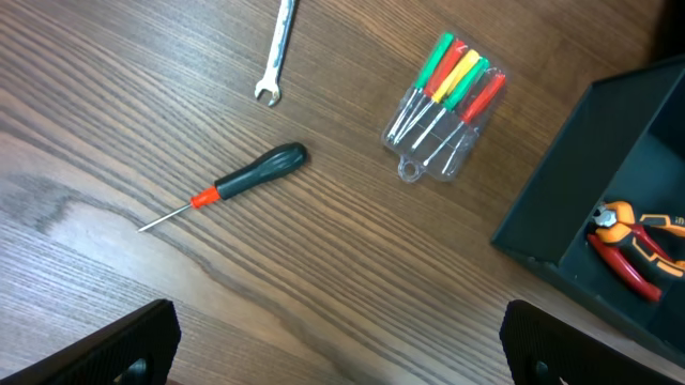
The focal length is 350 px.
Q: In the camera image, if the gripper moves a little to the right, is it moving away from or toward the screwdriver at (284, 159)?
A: away from
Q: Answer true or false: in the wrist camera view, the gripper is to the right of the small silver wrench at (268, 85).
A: true
